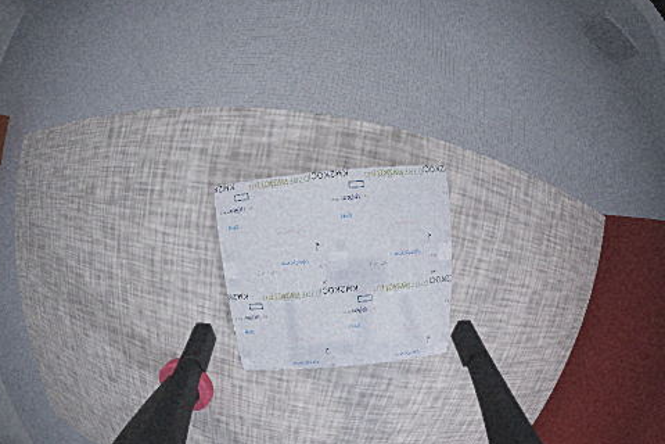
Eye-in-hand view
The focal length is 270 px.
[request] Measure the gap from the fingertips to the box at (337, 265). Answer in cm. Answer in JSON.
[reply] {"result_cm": 15.9}
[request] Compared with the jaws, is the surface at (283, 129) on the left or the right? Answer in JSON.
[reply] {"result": "left"}
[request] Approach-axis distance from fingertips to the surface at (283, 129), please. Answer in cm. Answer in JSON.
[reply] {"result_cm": 25.2}
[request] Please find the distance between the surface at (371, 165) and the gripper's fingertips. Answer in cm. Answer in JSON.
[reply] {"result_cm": 23.5}
